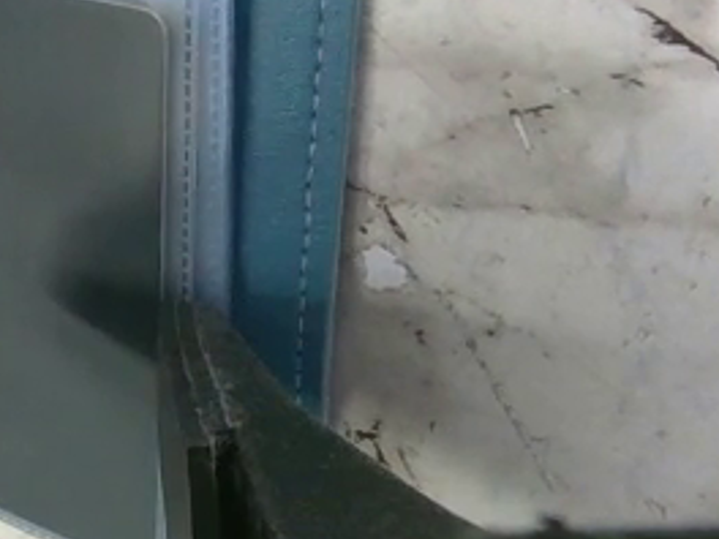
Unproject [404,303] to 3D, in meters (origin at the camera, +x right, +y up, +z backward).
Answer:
(0.005, -0.004, -0.149)

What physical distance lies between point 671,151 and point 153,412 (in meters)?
0.078

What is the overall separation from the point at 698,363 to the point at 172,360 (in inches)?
2.23

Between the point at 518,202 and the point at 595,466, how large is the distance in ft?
0.112

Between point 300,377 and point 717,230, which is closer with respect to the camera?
point 717,230

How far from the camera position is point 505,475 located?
0.154 meters

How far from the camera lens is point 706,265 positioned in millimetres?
132

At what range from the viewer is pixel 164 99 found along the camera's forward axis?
5.46 inches

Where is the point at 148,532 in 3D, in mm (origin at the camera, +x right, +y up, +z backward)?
(-32, -39, -177)

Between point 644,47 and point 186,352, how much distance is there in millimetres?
55

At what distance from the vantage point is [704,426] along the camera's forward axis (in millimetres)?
140

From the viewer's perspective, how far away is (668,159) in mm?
128

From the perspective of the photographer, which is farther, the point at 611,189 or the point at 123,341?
the point at 123,341

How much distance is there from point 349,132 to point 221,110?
0.60 inches

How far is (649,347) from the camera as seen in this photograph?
139 mm

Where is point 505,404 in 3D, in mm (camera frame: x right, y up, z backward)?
(17, -16, -149)

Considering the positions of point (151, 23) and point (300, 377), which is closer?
point (151, 23)

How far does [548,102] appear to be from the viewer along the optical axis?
0.130 meters

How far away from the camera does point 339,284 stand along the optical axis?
15.1 cm

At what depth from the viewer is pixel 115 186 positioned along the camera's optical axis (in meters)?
0.148

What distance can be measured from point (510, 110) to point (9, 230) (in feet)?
0.229
